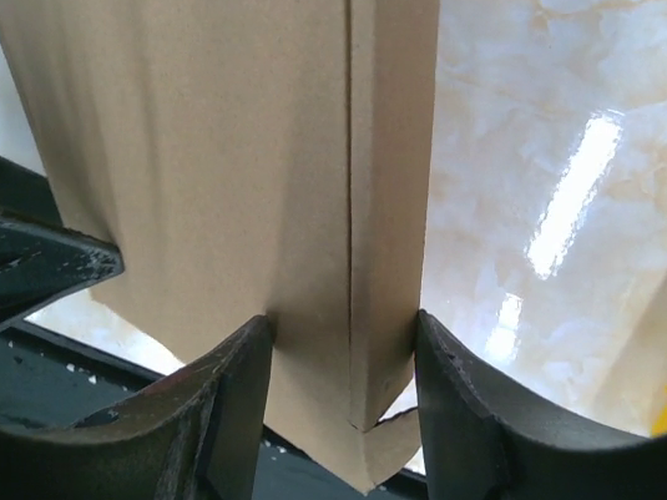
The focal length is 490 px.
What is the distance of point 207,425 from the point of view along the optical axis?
81 mm

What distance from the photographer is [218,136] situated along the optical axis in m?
0.14

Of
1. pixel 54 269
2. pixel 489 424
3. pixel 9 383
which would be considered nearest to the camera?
pixel 489 424

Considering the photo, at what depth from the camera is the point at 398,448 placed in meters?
0.15

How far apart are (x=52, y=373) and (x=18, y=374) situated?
0.03m

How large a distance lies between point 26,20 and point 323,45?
18.3cm

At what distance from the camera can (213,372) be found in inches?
3.80

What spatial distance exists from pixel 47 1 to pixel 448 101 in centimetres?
16.9

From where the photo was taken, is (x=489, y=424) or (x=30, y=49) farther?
(x=30, y=49)

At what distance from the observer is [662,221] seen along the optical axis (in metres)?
0.21

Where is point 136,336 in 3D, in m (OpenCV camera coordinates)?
(-0.122, 0.053, 0.306)

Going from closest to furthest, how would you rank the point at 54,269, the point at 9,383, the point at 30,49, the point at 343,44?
the point at 343,44
the point at 54,269
the point at 30,49
the point at 9,383

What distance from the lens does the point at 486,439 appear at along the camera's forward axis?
69mm

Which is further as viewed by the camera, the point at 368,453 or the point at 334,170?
the point at 368,453

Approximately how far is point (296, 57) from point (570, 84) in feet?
0.48

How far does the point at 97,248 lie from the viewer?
21.4 centimetres

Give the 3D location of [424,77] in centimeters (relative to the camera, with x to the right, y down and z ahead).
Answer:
(2.1, -4.0, 11.2)

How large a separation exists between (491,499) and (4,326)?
0.20 meters

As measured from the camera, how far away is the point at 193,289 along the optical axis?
0.19m

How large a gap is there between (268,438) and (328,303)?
21.1 centimetres

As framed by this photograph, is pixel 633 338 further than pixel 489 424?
Yes

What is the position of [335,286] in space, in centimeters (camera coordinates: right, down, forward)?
(0.1, 0.9, 12.6)

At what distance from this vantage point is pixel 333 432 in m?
0.15
